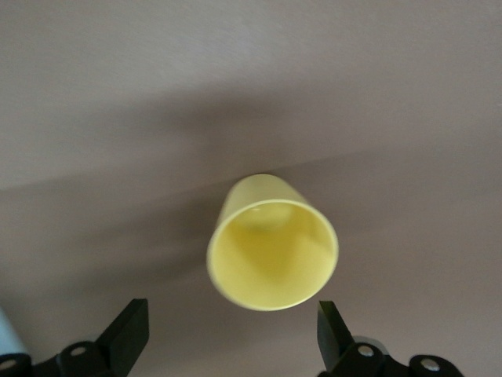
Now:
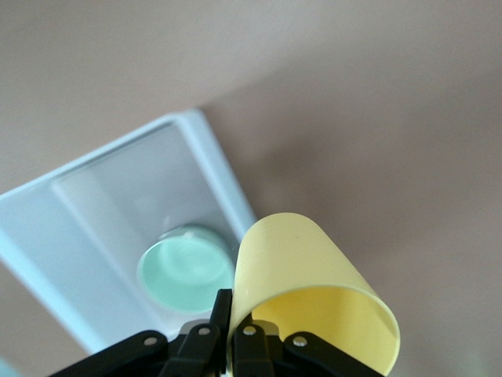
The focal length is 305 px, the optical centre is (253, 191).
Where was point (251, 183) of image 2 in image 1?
[29, 307]
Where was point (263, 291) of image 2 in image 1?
moved
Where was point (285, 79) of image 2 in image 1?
[80, 187]
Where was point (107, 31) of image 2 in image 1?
out of view
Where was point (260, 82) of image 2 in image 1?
[44, 184]
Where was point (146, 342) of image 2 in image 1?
on the gripper
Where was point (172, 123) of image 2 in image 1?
out of view
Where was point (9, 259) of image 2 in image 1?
out of view
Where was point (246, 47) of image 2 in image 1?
[22, 135]
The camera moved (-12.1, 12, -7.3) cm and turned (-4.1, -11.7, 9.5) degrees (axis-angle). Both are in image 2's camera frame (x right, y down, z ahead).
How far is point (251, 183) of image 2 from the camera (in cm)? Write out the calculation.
Same point in image 1: (29, 307)
Lens distortion: small
Without the rotation = (29, 307) rotated by (4.1, 11.7, -9.5) degrees = (134, 298)
Shift in x = 134 - 251 = -117 px
Pixels from centre = 134 - 253 = -119 px
Depth = (focal length * move right - pixels from centre * move ahead) / shift = (305 * (-12.1) - (-119) * (-7.3)) / (-117) = (-3690.5 - 868.7) / (-117) = -4559.2 / (-117) = 39.0 cm
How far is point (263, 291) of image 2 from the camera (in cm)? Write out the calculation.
Same point in image 1: it moved, so can't triangulate
Estimated depth ≈ 12.3 cm
